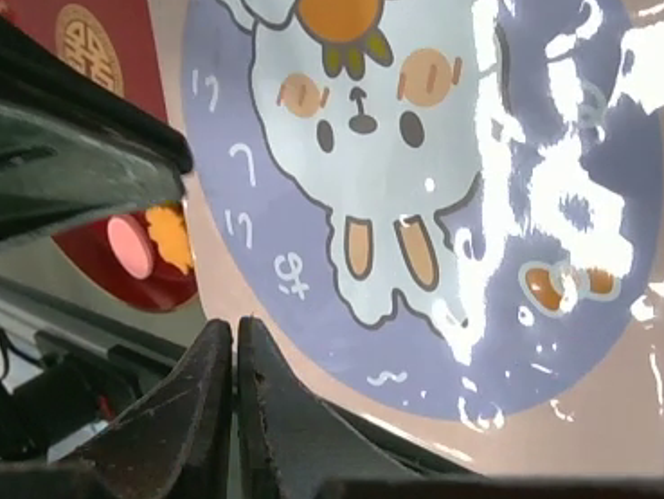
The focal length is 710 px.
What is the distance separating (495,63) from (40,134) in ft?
0.372

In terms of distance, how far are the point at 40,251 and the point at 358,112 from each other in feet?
1.591

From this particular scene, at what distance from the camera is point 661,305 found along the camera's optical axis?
0.512 feet

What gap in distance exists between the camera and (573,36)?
0.147 meters

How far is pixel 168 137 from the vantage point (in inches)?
7.46

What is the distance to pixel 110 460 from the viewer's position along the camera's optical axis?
7.4 cm

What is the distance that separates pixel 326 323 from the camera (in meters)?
0.238

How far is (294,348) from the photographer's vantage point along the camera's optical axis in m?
0.255

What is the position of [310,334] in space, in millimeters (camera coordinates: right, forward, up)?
(-8, 245, -29)

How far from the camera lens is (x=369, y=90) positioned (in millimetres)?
189

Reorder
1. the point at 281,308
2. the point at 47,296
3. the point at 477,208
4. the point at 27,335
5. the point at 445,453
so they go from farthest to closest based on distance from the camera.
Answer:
the point at 27,335 > the point at 47,296 > the point at 281,308 > the point at 445,453 > the point at 477,208

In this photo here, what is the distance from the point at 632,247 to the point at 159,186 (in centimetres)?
11.5

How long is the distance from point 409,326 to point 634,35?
0.337ft

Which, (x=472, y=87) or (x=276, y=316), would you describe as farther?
(x=276, y=316)

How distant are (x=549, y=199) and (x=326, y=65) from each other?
71 millimetres

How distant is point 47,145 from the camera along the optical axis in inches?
7.00

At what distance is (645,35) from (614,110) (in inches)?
0.62

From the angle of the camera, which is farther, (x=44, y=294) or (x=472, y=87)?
(x=44, y=294)

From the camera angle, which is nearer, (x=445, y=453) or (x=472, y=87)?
(x=472, y=87)

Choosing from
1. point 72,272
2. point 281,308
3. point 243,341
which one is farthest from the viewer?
point 72,272

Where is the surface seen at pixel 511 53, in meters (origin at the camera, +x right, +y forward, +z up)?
(0.039, 0.158, 0.043)

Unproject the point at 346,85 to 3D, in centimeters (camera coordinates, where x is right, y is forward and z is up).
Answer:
(0.4, 19.4, 4.5)

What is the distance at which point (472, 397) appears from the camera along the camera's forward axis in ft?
0.672
